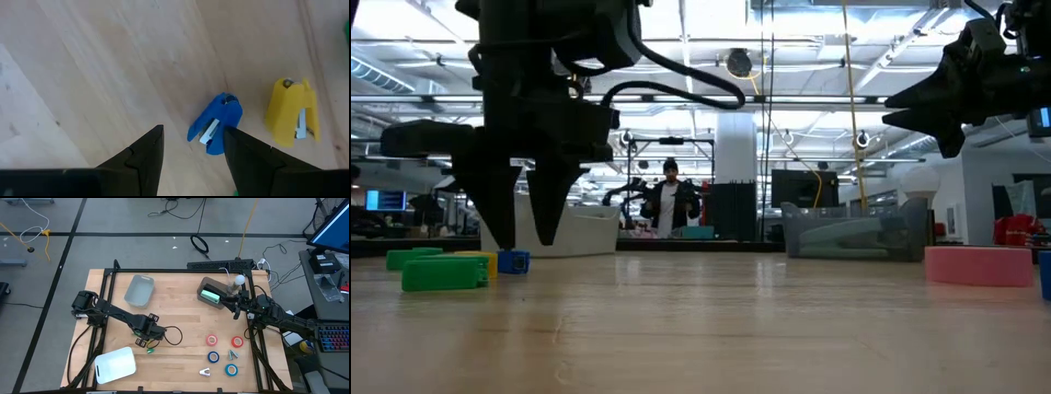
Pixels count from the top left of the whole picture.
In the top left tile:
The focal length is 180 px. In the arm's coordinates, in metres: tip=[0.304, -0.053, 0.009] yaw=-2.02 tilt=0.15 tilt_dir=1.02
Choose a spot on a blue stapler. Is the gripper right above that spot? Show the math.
Blue stapler: pixel (215, 124)
Where the gripper would land: (193, 123)
Gap right in the image ≈ 0.014 m
Gap up in the image ≈ 0.003 m
Image right, in the arm's axes = (cos(yaw), sin(yaw)) = (cos(-2.02), sin(-2.02)) = (-0.434, -0.901)
Image up, in the arm's axes = (-sin(yaw), cos(yaw)) = (0.901, -0.434)
Move = gap right * image right + gap up * image up = 0.014 * (-0.434, -0.901) + 0.003 * (0.901, -0.434) = (-0.003, -0.014) m
Target = tip + move = (0.304, -0.053) + (-0.003, -0.014) = (0.301, -0.067) m
Distance to move = sqrt((-0.003)^2 + (-0.014)^2) = 0.014 m
Lined up (within 0.02 m)? 0.014 < 0.02, so yes
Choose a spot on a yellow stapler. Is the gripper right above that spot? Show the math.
Yellow stapler: pixel (292, 112)
Where the gripper would land: (193, 123)
Gap right in the image ≈ 0.055 m
Gap up in the image ≈ 0.015 m
Image right, in the arm's axes = (cos(yaw), sin(yaw)) = (cos(-2.02), sin(-2.02)) = (-0.434, -0.901)
Image up, in the arm's axes = (-sin(yaw), cos(yaw)) = (0.901, -0.434)
Move = gap right * image right + gap up * image up = 0.055 * (-0.434, -0.901) + 0.015 * (0.901, -0.434) = (-0.010, -0.056) m
Target = tip + move = (0.304, -0.053) + (-0.010, -0.056) = (0.294, -0.109) m
Distance to move = sqrt((-0.010)^2 + (-0.056)^2) = 0.057 m
Lined up (within 0.02 m)? 0.057 >= 0.02, so no
